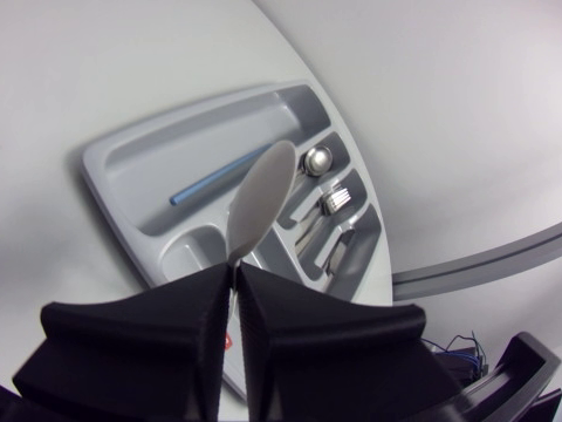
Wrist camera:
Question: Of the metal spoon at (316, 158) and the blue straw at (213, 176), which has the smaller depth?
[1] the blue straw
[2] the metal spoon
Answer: [1] the blue straw

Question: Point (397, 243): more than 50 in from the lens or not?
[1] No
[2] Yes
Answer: [1] No

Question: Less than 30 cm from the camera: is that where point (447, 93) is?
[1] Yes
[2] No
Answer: [2] No

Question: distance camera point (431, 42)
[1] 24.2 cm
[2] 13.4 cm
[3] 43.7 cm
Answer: [3] 43.7 cm

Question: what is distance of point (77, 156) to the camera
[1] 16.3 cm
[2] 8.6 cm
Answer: [1] 16.3 cm

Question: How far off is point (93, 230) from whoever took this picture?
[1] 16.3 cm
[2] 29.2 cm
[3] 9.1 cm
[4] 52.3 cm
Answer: [1] 16.3 cm

